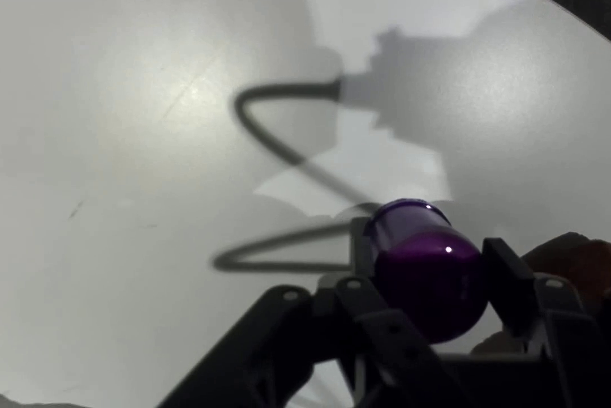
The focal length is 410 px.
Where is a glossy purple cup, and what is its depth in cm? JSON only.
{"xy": [428, 288], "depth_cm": 15.2}
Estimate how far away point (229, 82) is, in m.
0.181
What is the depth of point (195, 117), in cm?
18.5
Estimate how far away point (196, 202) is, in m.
0.196
